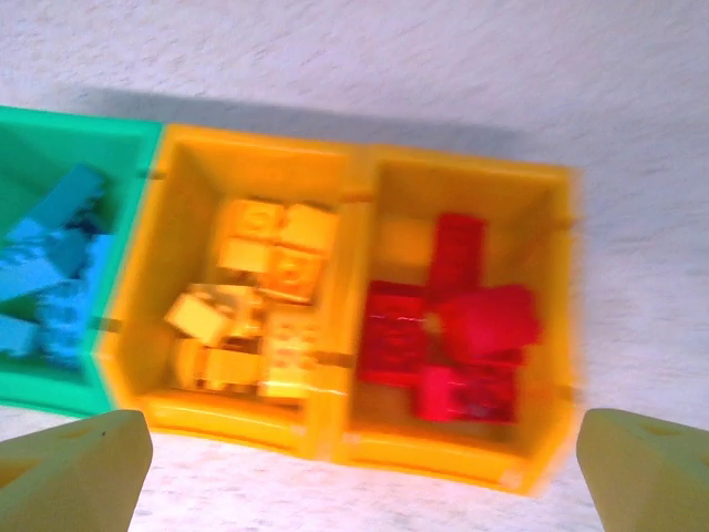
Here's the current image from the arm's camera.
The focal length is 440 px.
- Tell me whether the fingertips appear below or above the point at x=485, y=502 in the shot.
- above
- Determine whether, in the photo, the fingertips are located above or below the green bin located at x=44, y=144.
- below
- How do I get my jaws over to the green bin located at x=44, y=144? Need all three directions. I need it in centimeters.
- left by 21.0 centimetres, up by 2.1 centimetres, forward by 22.4 centimetres
